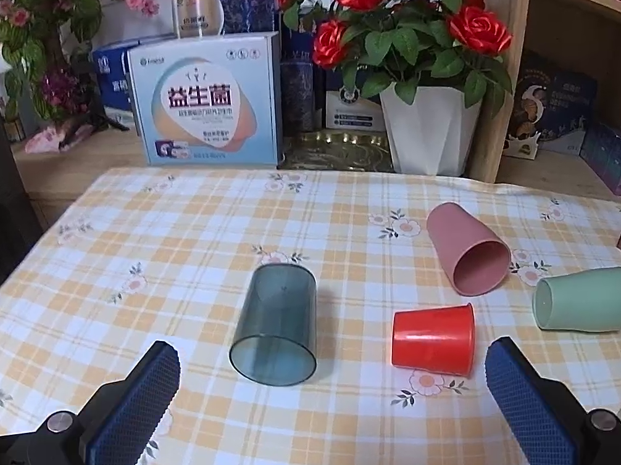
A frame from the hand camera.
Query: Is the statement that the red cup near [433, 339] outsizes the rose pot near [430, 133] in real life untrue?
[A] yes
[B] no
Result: [A] yes
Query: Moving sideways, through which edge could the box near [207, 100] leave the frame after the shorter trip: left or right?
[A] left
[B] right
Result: [A] left
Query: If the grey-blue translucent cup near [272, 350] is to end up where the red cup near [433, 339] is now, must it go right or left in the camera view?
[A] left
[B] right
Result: [B] right
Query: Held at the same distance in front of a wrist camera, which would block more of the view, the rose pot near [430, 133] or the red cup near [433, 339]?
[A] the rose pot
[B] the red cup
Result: [A] the rose pot
